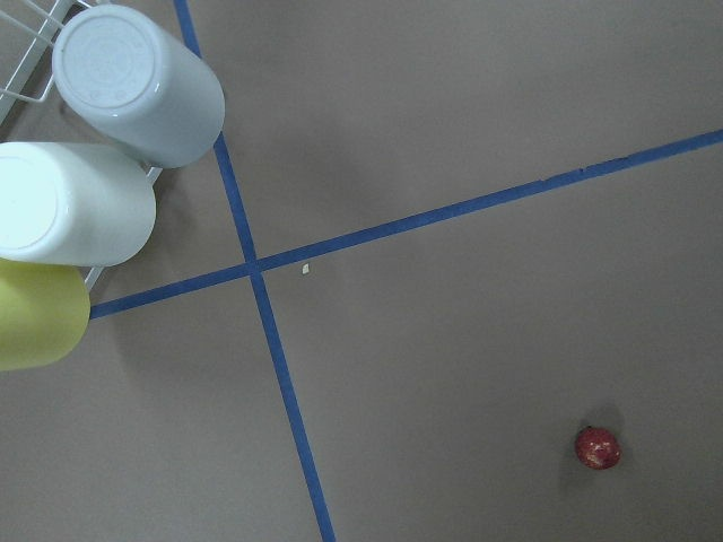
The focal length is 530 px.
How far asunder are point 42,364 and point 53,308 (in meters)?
0.049

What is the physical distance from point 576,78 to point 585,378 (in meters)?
0.233

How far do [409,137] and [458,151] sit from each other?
0.039m

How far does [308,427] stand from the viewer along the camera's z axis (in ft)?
1.340

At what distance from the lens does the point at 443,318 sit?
1.340ft

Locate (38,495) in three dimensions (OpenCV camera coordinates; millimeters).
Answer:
(-252, 173, 408)

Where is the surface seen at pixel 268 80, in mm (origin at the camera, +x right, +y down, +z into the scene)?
(-72, -150, 406)

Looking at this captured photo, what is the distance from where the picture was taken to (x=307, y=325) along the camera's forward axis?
0.408 meters

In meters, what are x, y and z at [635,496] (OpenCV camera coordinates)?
(0.213, 0.173, 0.408)

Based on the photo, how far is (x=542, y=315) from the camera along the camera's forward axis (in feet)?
1.339

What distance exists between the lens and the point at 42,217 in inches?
10.10

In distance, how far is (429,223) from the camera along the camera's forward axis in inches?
16.08

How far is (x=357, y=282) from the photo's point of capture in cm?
40.8

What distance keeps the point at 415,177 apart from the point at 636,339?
0.213 m

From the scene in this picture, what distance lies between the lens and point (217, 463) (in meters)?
0.408

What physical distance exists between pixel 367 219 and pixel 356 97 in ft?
0.311

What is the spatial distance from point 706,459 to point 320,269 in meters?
0.336

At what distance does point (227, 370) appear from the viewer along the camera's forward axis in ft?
1.340
